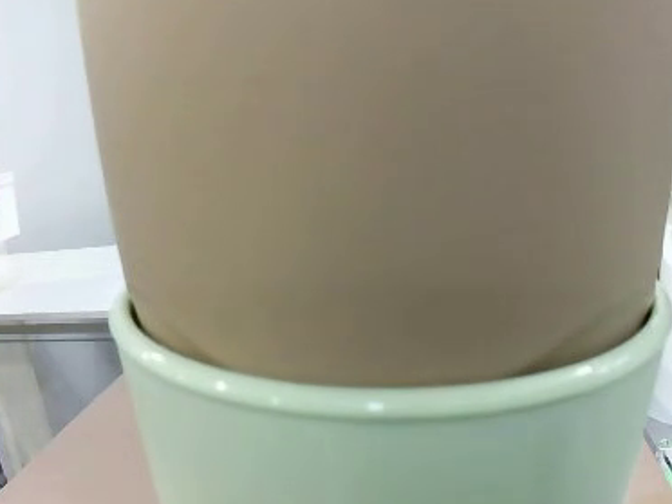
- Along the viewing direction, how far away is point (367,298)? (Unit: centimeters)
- Maybe 6.0 centimeters.
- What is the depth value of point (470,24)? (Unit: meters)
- Depth: 0.052 meters.
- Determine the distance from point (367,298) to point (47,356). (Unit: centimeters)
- Close to 221.5 centimeters.
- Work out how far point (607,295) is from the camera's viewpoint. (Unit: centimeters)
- Maybe 6.5 centimeters.
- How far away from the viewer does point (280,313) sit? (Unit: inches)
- Approximately 2.5 inches.
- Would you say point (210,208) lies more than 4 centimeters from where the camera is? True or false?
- True
